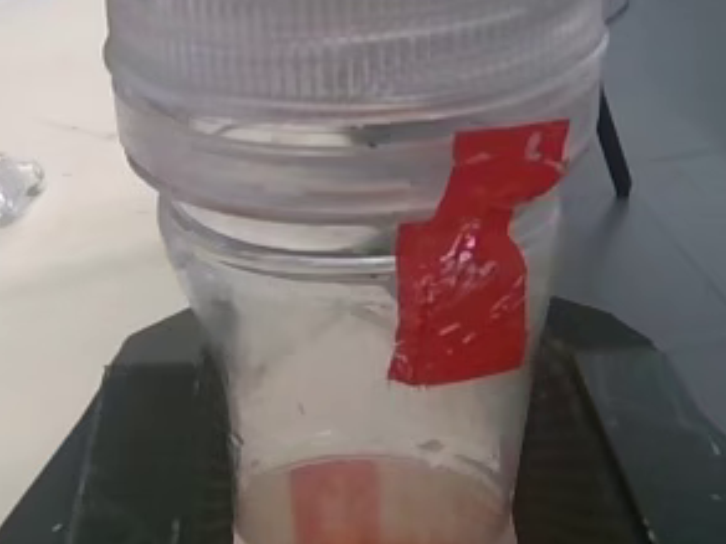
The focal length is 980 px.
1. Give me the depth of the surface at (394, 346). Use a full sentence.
The range from the camera to the surface at (394, 346) is 0.072 meters.
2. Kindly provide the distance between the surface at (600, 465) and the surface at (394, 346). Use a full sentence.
The direct distance between the surface at (600, 465) and the surface at (394, 346) works out to 0.016 meters.
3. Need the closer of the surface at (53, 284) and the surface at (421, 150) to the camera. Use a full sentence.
Looking at the surface at (53, 284) and the surface at (421, 150), the camera sits closer to the surface at (421, 150).
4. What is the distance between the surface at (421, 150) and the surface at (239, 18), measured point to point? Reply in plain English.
Straight-line distance, the surface at (421, 150) to the surface at (239, 18): 0.014 meters.
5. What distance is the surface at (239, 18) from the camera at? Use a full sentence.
The surface at (239, 18) has a depth from the camera of 0.060 meters.
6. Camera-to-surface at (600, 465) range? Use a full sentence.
The scene depth at the surface at (600, 465) is 0.068 meters.
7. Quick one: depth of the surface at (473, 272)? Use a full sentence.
The surface at (473, 272) is at a depth of 0.068 meters.
